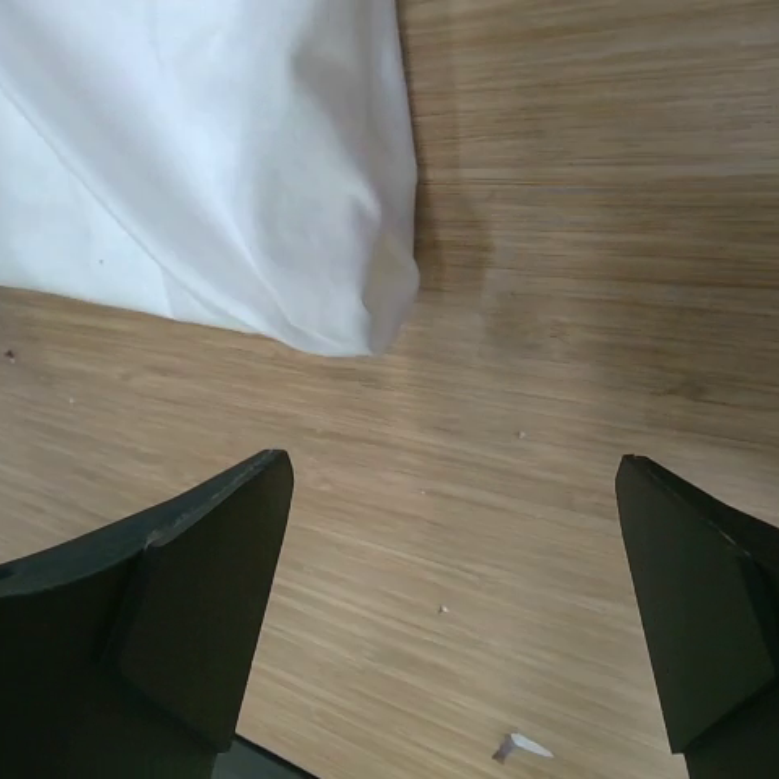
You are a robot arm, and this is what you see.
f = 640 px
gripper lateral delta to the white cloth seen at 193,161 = 6.8 centimetres to the left
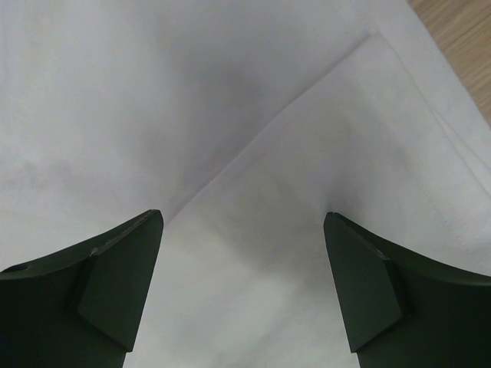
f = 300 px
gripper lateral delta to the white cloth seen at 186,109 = 2.9 centimetres to the left
